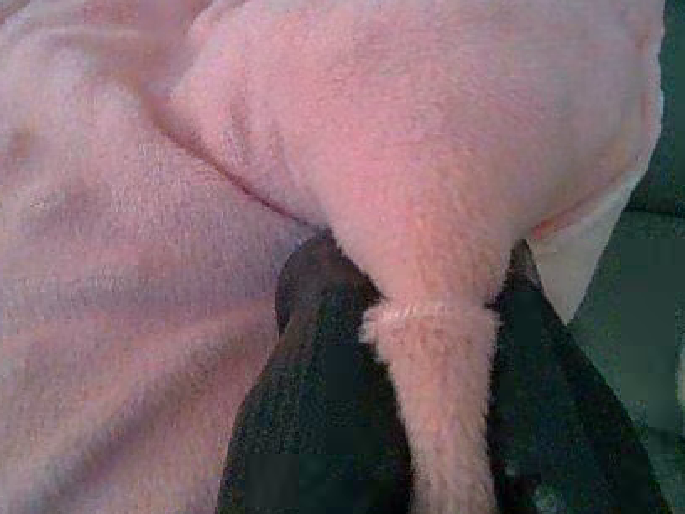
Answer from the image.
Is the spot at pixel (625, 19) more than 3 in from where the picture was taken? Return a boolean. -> True
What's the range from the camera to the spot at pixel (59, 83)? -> 11.9 cm.
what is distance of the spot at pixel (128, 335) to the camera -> 9.5 cm.
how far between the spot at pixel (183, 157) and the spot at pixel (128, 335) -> 2.8 cm.
